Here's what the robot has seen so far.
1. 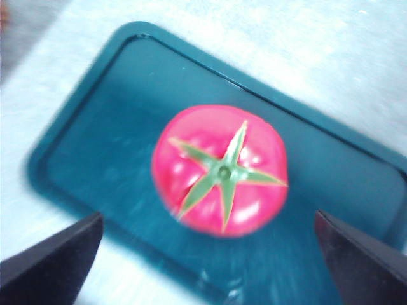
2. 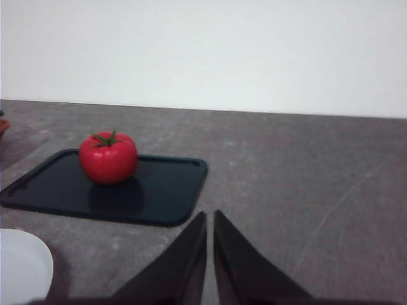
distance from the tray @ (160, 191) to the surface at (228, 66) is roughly 39.9 cm
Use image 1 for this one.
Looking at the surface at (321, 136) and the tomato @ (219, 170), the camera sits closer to the tomato @ (219, 170).
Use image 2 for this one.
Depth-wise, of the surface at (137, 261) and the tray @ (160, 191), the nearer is the surface at (137, 261).
